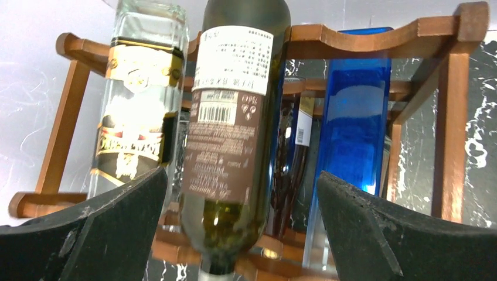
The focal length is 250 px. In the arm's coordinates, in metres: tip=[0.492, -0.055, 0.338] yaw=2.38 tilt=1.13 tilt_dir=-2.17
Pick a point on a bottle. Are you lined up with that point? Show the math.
Bottle: at (230, 151)
Spot straight below the gripper: (256, 178)
Error right in the image ≈ -0.014 m
Error up in the image ≈ 0.017 m
Image right, in the arm's axes = (cos(yaw), sin(yaw)) = (cos(2.38), sin(2.38)) = (-0.724, 0.690)
Image up, in the arm's axes = (-sin(yaw), cos(yaw)) = (-0.690, -0.724)
Move = error right * image right + error up * image up = -0.014 * (-0.724, 0.690) + 0.017 * (-0.690, -0.724) = (-0.002, -0.022) m
New position = tip + move = (0.492, -0.055) + (-0.002, -0.022) = (0.490, -0.077) m
Distance to move = sqrt((-0.002)^2 + (-0.022)^2) = 0.022 m
Lined up (within 0.02 m)? 0.022 >= 0.02, so no
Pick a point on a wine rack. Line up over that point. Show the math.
Wine rack: at (439, 39)
Spot straight below the gripper: (256, 178)
Error right in the image ≈ 0.135 m
Error up in the image ≈ 0.099 m
Image right, in the arm's axes = (cos(yaw), sin(yaw)) = (cos(2.38), sin(2.38)) = (-0.724, 0.690)
Image up, in the arm's axes = (-sin(yaw), cos(yaw)) = (-0.690, -0.724)
Move = error right * image right + error up * image up = 0.135 * (-0.724, 0.690) + 0.099 * (-0.690, -0.724) = (-0.166, 0.021) m
New position = tip + move = (0.492, -0.055) + (-0.166, 0.021) = (0.326, -0.034) m
Distance to move = sqrt((-0.166)^2 + 0.021^2) = 0.167 m
Lined up already (within 0.02 m)? 0.167 >= 0.02, so no
